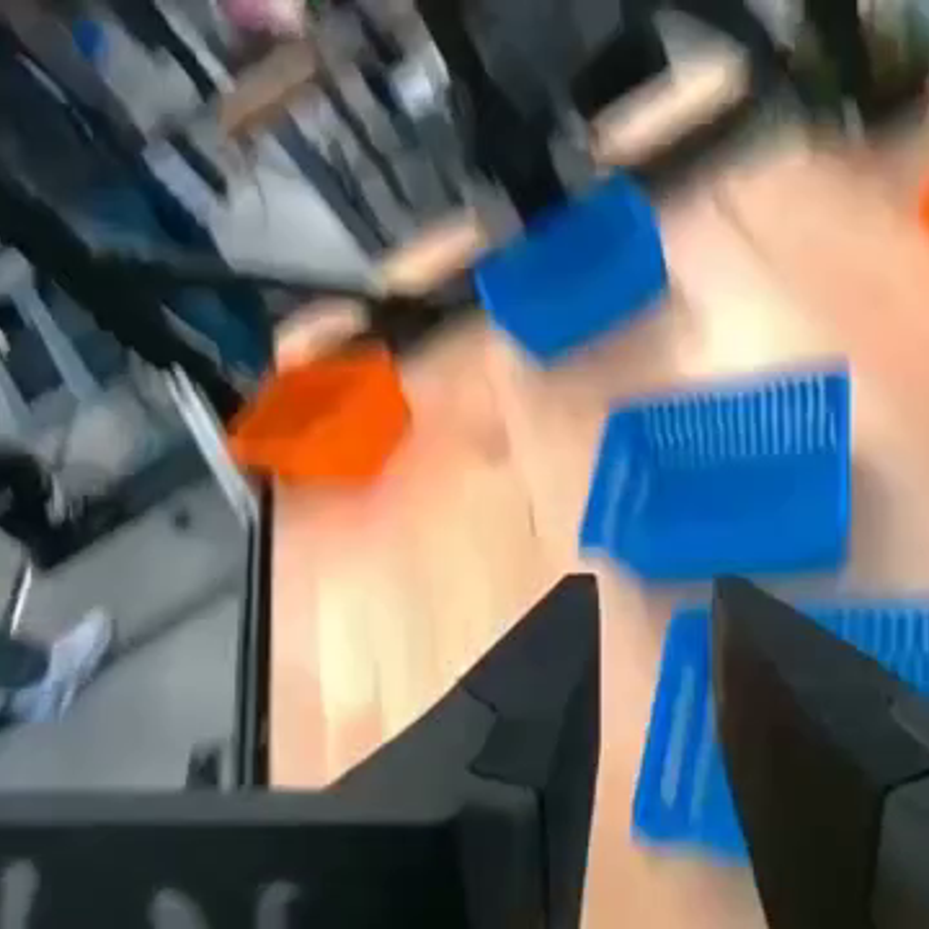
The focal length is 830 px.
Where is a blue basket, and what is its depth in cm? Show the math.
Location: (723, 473)
Opposite edges: (592, 489), (847, 468)
Size in pixels = √((847 − 592)² + (489 − 468)²) = 256 px
True size ≈ 15.3 cm
Distance = focal length × true size ÷ size in pixels = 830 × 15.3 ÷ 256 = 49.6 cm
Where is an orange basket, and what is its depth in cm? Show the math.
Location: (326, 390)
Opposite edges: (230, 448), (405, 404)
Size in pixels = √((405 − 230)² + (448 − 404)²) = 180 px
True size ≈ 16.7 cm
Distance = focal length × true size ÷ size in pixels = 830 × 16.7 ÷ 180 = 77.0 cm
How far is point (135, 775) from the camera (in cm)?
194.0
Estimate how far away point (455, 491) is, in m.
0.653
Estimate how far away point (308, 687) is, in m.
0.594
